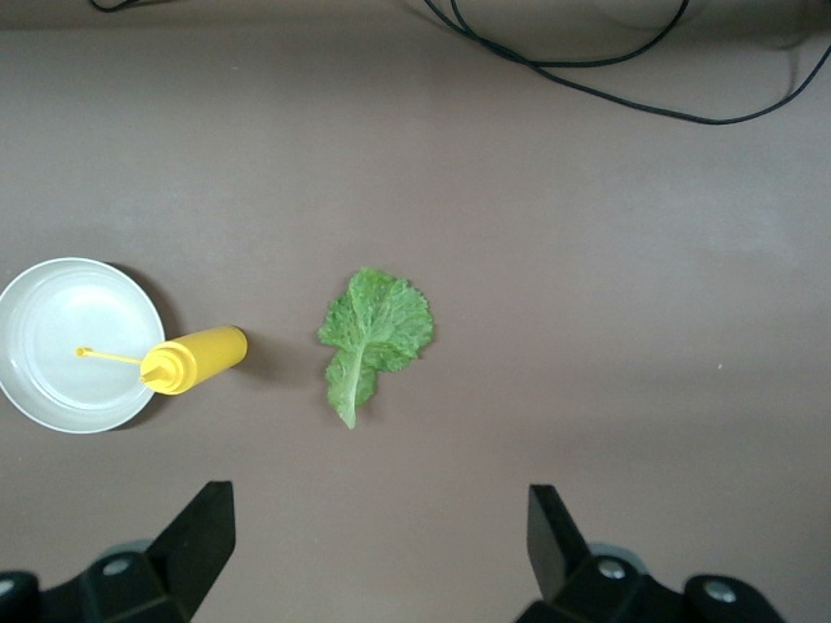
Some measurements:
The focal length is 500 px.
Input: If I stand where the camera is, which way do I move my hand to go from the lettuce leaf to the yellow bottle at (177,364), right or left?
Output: left
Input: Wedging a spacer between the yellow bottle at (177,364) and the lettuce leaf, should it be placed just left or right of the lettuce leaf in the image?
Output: left
